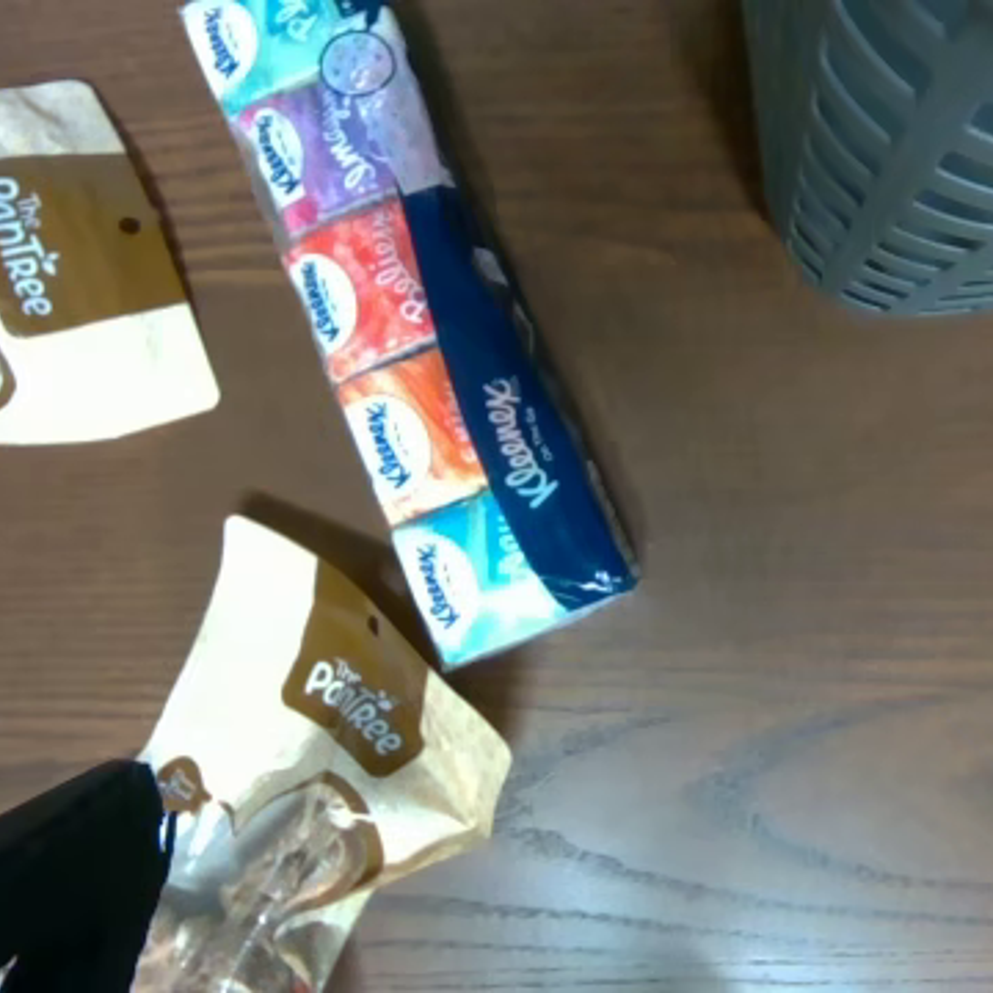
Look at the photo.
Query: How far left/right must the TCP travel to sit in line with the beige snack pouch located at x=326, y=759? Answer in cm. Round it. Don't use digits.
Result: Left ten centimetres
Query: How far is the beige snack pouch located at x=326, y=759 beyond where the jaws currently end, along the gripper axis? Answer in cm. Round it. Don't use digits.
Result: Eighteen centimetres
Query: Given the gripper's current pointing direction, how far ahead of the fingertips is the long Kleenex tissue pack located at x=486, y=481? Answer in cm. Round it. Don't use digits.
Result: Twenty-one centimetres
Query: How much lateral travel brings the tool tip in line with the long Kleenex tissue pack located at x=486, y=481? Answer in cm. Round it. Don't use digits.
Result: Left three centimetres
